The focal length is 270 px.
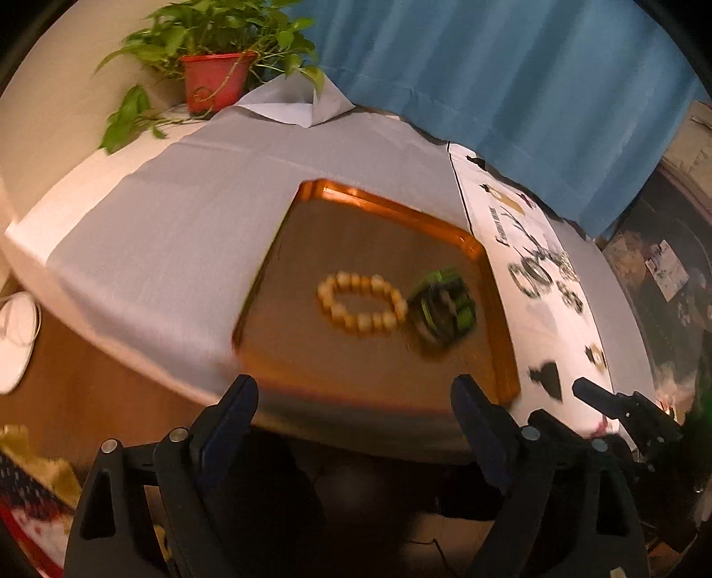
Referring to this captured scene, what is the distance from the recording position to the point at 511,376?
0.23 m

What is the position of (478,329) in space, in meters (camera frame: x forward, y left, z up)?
(0.270, -0.131, -0.030)

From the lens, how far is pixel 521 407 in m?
0.23

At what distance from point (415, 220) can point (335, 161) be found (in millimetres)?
165

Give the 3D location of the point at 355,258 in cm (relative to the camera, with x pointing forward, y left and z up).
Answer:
(27.7, -0.1, 4.3)

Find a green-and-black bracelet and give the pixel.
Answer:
(442, 306)

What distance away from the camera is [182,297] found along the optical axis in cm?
19.7

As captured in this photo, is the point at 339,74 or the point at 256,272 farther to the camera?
the point at 339,74

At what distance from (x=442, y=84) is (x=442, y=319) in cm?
60.5

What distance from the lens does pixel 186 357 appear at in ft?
0.61

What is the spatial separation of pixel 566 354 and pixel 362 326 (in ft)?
1.00

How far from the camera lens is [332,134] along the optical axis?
1.515ft

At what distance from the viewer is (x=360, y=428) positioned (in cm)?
18.8

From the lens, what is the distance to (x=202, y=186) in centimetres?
28.0

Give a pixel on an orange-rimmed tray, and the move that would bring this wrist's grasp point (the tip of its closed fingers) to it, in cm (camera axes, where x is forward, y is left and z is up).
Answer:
(395, 209), offset (20.6, -5.3, 15.3)

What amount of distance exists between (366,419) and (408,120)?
71.1 cm

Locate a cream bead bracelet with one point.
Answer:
(361, 307)

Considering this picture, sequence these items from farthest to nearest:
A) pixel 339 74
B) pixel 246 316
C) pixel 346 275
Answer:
1. pixel 339 74
2. pixel 346 275
3. pixel 246 316

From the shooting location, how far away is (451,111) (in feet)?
1.70

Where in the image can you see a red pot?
[213, 79]

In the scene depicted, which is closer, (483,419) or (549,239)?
(483,419)

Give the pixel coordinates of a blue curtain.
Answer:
(489, 66)
